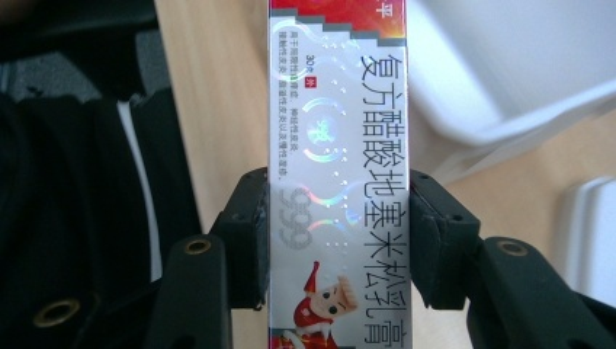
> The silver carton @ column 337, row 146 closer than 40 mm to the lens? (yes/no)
No
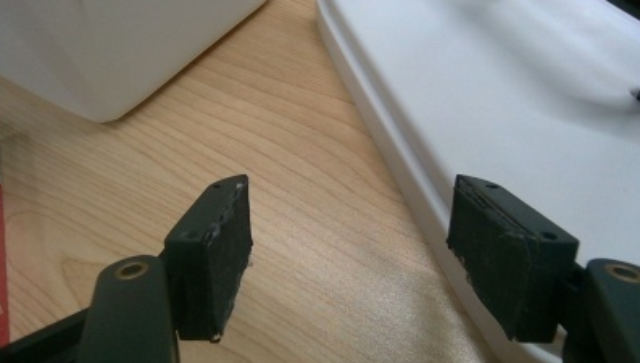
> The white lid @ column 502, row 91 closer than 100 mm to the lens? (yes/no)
No
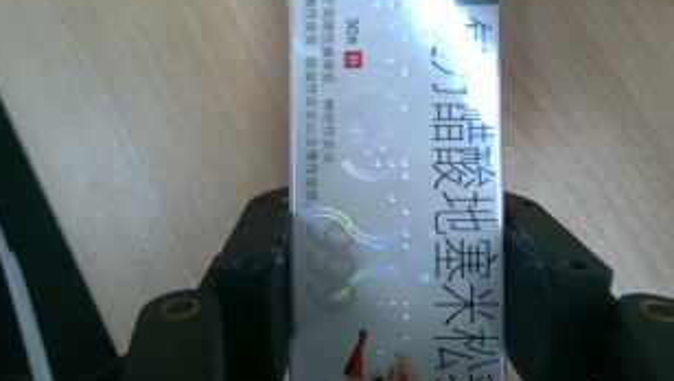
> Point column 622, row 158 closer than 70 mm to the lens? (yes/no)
No
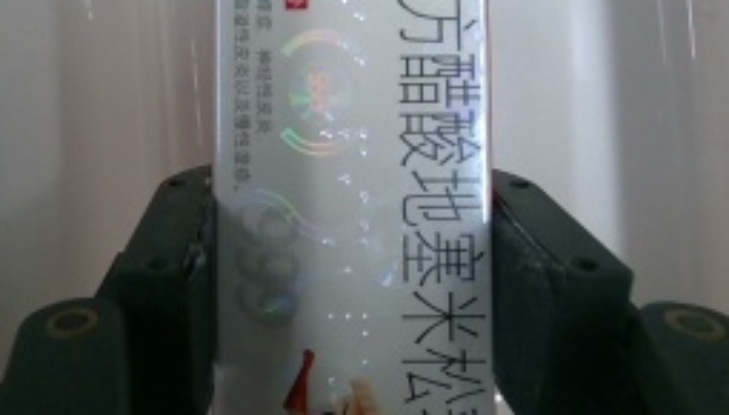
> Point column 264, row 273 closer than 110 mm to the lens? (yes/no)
Yes
